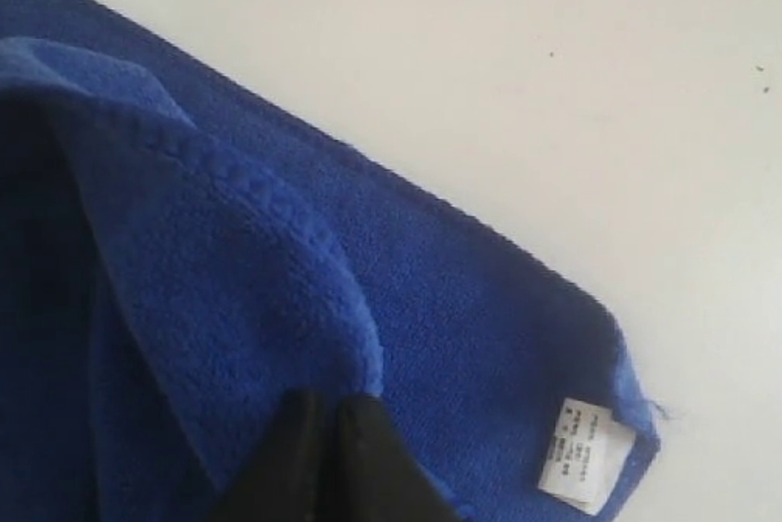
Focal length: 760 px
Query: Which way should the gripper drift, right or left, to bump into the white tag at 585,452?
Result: right
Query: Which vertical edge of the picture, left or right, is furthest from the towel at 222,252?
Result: right
